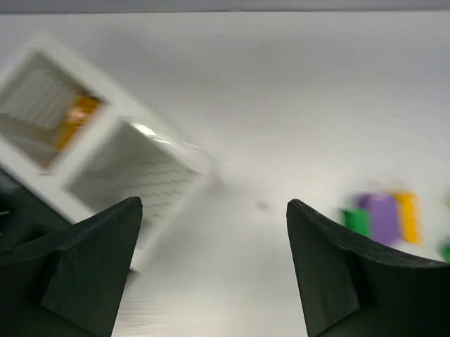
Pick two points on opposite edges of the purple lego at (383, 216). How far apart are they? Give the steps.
Physical size: about 6.0 cm
Edges: (373, 194), (394, 241)
Apparent size = sqrt((394 - 373)^2 + (241 - 194)^2) = 51 px
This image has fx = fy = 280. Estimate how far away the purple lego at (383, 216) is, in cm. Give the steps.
Distance from the camera = focal length * physical size / apparent size = 280 * 6.0 / 51 = 32.9 cm
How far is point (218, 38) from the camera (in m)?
0.35
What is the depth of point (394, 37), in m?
0.36
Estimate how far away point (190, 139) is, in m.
0.35
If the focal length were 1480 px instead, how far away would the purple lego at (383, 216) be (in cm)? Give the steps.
Distance from the camera = focal length * physical size / apparent size = 1480 * 6.0 / 51 = 174.1 cm
